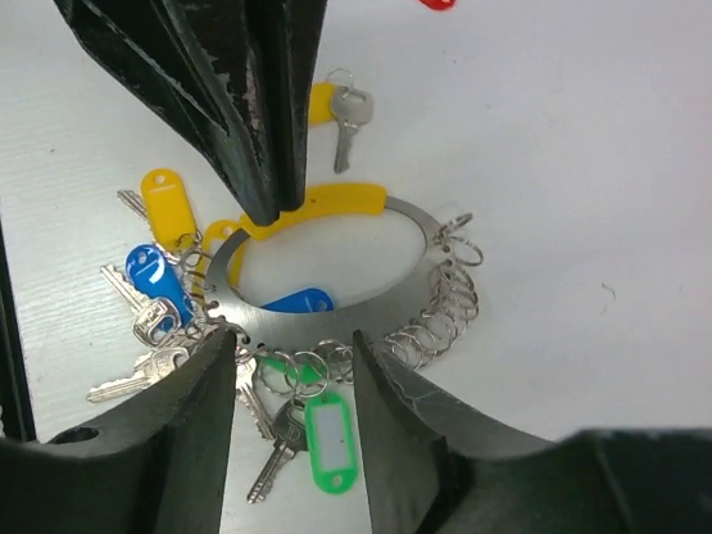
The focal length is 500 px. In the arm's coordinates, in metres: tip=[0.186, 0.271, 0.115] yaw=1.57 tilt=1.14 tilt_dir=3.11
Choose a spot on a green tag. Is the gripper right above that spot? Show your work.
Green tag: at (329, 421)
Going straight down, the gripper lands at: (283, 367)
Offset right in the picture ≈ 0.023 m
Offset up in the picture ≈ -0.026 m
Picture right, in the arm's axes = (cos(yaw), sin(yaw)) = (cos(1.57), sin(1.57)) = (0.001, 1.000)
Picture up, in the arm's axes = (-sin(yaw), cos(yaw)) = (-1.000, 0.001)
Move = offset right · picture right + offset up · picture up = 0.023 · (0.001, 1.000) + (-0.026) · (-1.000, 0.001) = (0.026, 0.023) m
Goal = tip + move = (0.186, 0.271) + (0.026, 0.023) = (0.212, 0.294) m
Length of the move = √(0.026² + 0.023²) = 0.035 m
Lined up (within 0.02 m)? 0.035 ≥ 0.02, so no
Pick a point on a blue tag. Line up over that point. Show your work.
Blue tag: at (152, 275)
Going straight down, the gripper lands at: (283, 367)
Offset right in the picture ≈ -0.067 m
Offset up in the picture ≈ 0.047 m
Picture right, in the arm's axes = (cos(yaw), sin(yaw)) = (cos(1.57), sin(1.57)) = (0.001, 1.000)
Picture up, in the arm's axes = (-sin(yaw), cos(yaw)) = (-1.000, 0.001)
Move = offset right · picture right + offset up · picture up = -0.067 · (0.001, 1.000) + 0.047 · (-1.000, 0.001) = (-0.047, -0.067) m
Goal = tip + move = (0.186, 0.271) + (-0.047, -0.067) = (0.139, 0.204) m
Length of the move = √((-0.047)² + (-0.067)²) = 0.082 m
Lined up before the move (within 0.02 m)? 0.082 ≥ 0.02, so no
